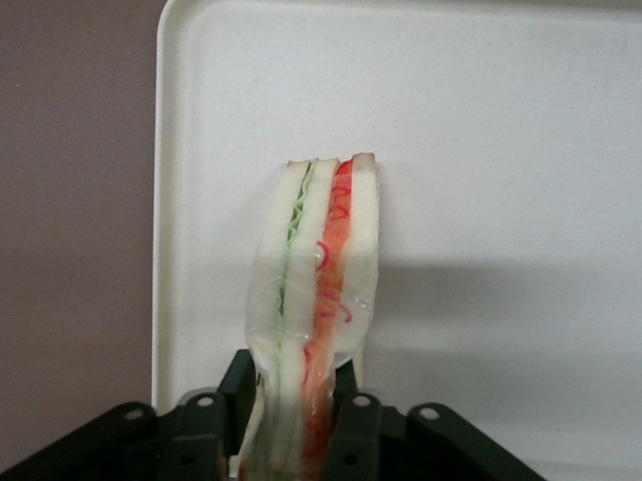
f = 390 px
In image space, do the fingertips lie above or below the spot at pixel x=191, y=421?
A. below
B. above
B.
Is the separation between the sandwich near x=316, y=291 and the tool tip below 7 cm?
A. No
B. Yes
B.
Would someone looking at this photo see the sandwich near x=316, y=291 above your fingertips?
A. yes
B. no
A.
